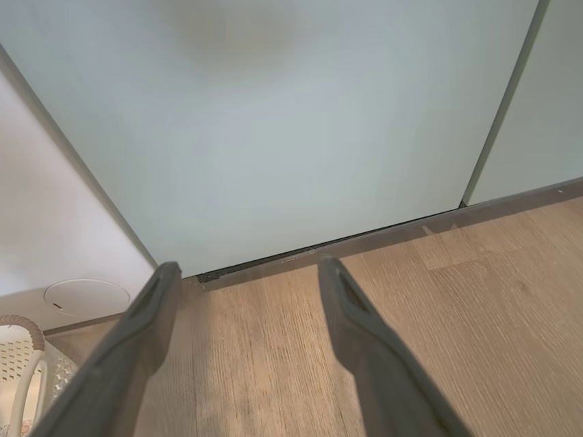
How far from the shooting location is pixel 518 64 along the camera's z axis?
13.24 inches

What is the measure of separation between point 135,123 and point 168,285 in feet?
0.75

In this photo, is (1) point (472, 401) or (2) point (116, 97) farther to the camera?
(1) point (472, 401)

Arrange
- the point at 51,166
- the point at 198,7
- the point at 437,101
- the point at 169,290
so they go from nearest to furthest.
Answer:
the point at 169,290 → the point at 198,7 → the point at 51,166 → the point at 437,101

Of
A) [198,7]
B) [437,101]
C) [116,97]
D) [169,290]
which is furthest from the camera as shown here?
[437,101]

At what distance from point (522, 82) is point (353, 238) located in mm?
311

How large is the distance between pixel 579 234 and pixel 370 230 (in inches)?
13.87

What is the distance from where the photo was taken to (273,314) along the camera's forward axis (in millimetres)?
506

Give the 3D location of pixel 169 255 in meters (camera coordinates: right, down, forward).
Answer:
(-0.155, 0.049, 0.413)

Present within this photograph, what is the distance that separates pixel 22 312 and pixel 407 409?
1.823 ft

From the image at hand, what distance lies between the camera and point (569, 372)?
43.3 centimetres

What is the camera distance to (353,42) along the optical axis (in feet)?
0.90

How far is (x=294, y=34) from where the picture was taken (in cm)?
25.6

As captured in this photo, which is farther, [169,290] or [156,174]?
[156,174]

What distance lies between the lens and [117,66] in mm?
234

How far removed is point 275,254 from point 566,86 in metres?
0.38

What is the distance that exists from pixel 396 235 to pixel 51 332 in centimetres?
59.3

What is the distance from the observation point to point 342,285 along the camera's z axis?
0.303ft

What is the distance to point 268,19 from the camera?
0.24 metres

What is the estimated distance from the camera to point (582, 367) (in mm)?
435

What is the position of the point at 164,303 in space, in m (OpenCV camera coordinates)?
(-0.033, 0.022, 0.084)

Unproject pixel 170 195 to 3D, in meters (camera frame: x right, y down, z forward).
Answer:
(-0.126, -0.024, 0.339)

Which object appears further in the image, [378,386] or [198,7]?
[198,7]
